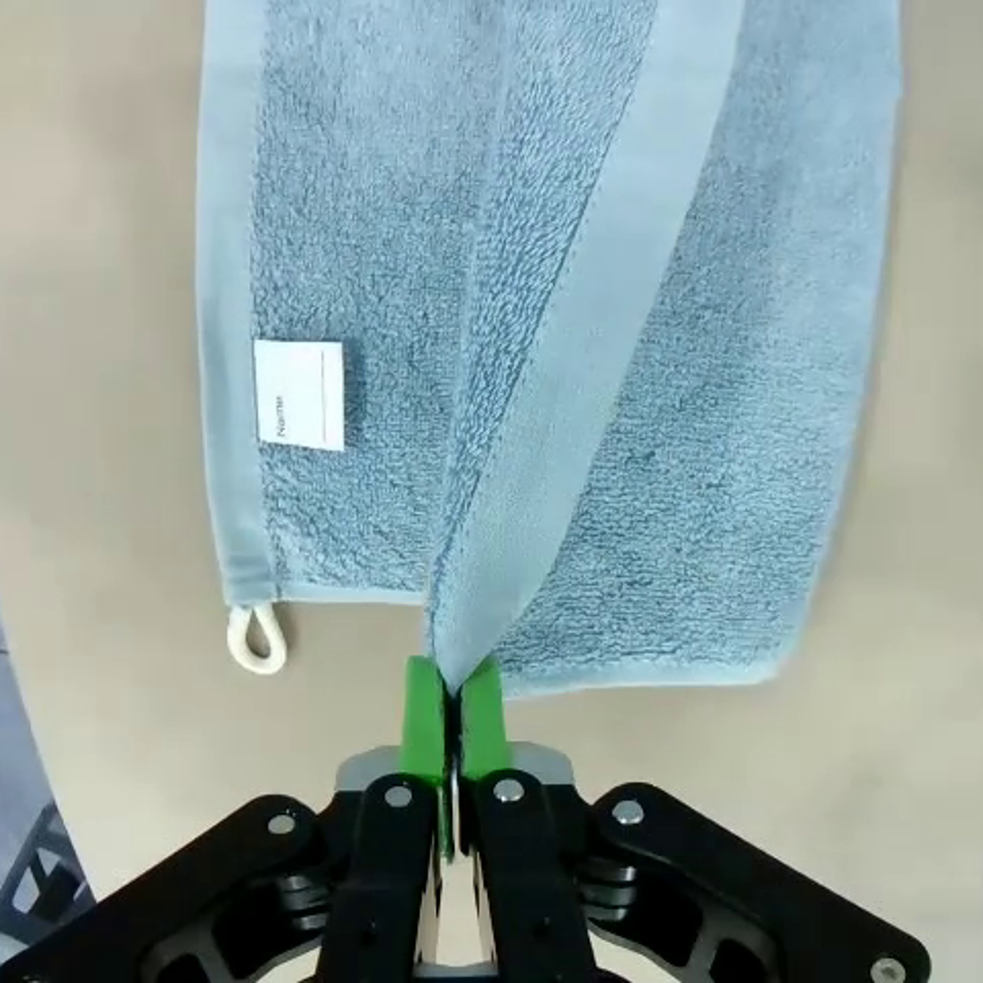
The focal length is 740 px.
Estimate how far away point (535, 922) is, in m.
0.08
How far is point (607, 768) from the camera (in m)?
0.26
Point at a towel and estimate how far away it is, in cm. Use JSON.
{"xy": [582, 230], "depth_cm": 16.9}
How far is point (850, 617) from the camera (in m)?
0.22
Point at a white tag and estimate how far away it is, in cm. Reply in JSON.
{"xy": [300, 373], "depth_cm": 21.3}
